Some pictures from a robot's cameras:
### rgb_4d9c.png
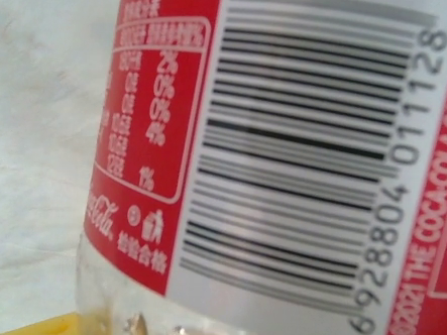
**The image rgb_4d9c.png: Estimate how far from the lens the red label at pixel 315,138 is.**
Looks like 54 millimeters.

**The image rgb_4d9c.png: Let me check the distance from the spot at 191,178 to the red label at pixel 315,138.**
It comes to 19 millimeters.

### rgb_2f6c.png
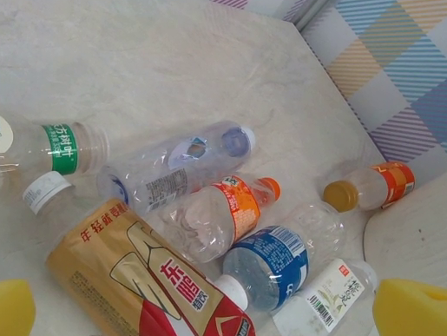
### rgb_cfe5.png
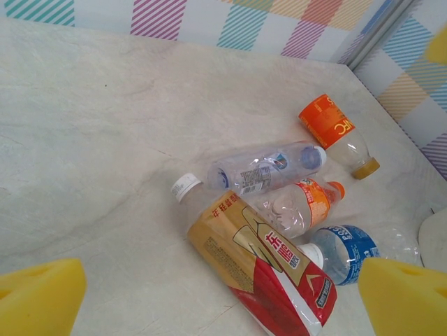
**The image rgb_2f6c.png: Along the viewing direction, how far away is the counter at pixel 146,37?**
441 millimeters or so.

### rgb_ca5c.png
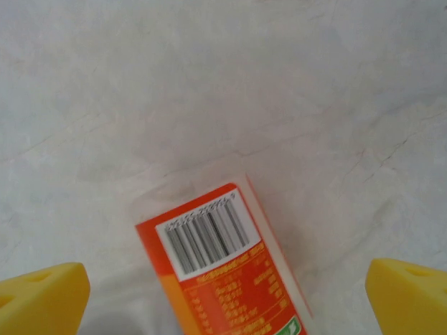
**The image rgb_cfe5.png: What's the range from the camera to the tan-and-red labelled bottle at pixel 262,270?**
231 millimeters, roughly.

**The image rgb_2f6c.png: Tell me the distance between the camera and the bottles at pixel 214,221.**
Roughly 275 millimeters from the viewpoint.

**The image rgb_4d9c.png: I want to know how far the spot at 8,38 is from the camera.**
Its depth is about 166 millimeters.

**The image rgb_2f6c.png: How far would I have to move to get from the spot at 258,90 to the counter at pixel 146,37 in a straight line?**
Around 183 millimeters.

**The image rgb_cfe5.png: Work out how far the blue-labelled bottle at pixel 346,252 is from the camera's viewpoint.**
280 millimeters.

